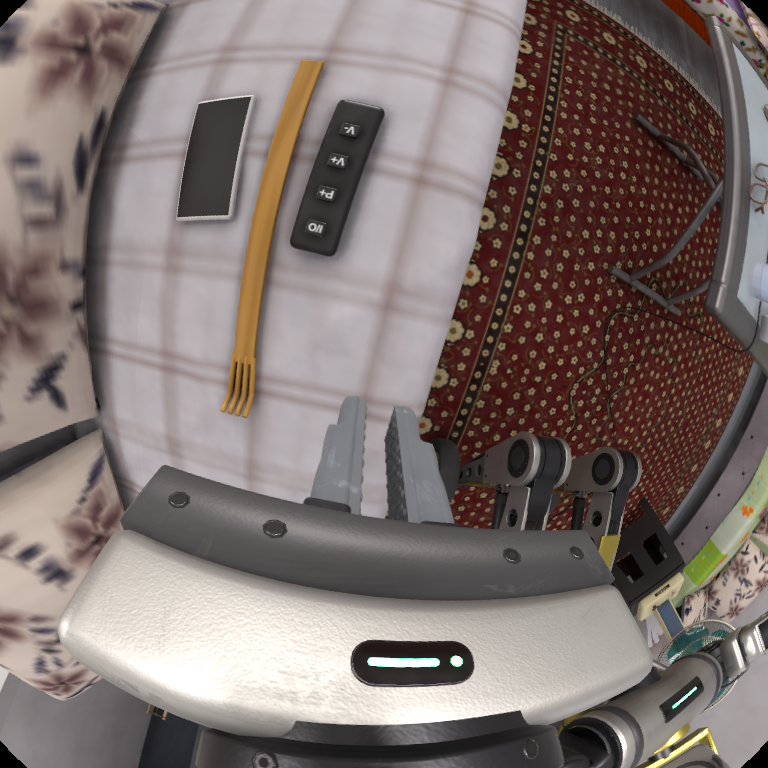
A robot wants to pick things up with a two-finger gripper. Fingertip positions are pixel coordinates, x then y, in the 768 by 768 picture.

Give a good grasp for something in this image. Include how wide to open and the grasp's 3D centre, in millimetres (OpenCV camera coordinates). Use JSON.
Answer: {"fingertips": [[304, 169], [371, 184]], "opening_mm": 71, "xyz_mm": [-46, -207, 265]}

